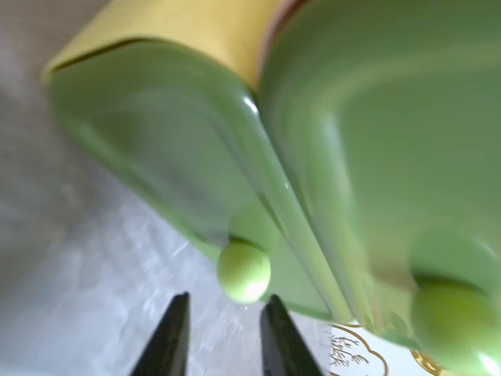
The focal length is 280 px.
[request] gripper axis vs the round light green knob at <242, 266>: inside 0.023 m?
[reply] Yep.
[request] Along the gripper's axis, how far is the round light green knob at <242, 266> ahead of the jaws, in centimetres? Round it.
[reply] 2
